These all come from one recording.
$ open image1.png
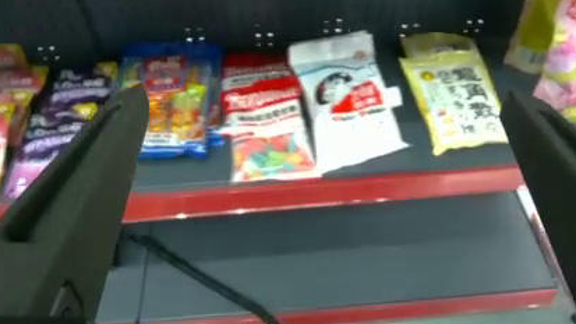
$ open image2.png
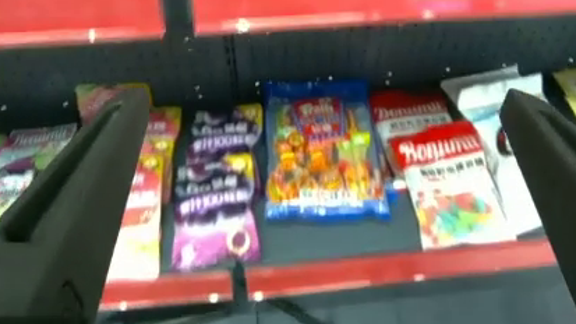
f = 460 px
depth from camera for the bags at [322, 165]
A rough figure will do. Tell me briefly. It's roughly 615 mm from the lens.
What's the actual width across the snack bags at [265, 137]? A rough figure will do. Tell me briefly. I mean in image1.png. 120 mm
